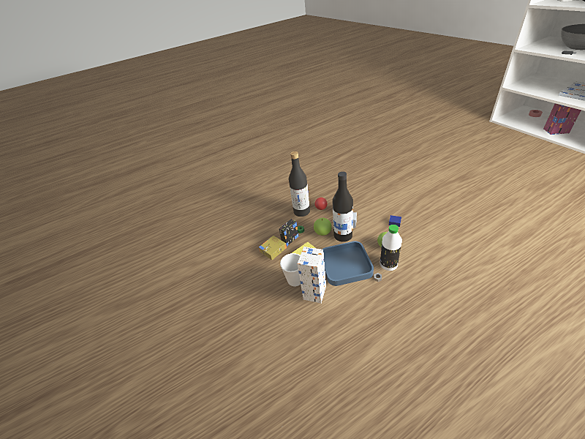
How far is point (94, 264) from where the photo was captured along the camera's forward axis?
1.312 metres

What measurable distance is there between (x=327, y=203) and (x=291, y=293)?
47.1cm

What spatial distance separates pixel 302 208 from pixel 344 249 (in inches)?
10.82

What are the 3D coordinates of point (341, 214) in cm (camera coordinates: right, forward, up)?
(18.0, 114.1, 1.8)

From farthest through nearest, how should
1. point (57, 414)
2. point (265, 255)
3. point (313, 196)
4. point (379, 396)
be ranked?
1. point (313, 196)
2. point (265, 255)
3. point (57, 414)
4. point (379, 396)

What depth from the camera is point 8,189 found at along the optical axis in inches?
74.33

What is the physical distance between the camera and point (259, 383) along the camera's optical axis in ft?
2.863

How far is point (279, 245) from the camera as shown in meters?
1.223

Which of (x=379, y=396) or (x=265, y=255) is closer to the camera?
(x=379, y=396)

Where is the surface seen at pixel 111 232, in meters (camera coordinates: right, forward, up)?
(-0.860, 1.460, -0.061)

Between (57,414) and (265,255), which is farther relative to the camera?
(265,255)

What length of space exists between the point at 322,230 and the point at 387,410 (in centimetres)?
63.9

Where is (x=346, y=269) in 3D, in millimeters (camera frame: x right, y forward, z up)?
(197, 1129, -184)

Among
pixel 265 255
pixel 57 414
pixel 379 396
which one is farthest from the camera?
pixel 265 255

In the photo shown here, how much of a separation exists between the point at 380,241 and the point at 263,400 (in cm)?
66.3

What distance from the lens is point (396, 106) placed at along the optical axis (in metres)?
2.101

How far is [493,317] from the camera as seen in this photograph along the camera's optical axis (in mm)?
932

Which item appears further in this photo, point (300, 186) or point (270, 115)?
point (270, 115)

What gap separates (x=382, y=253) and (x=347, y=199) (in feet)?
0.743

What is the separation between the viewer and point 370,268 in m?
1.116

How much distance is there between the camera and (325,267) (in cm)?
111.5

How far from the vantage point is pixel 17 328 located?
1115 millimetres

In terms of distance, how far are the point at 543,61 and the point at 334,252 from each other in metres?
1.659
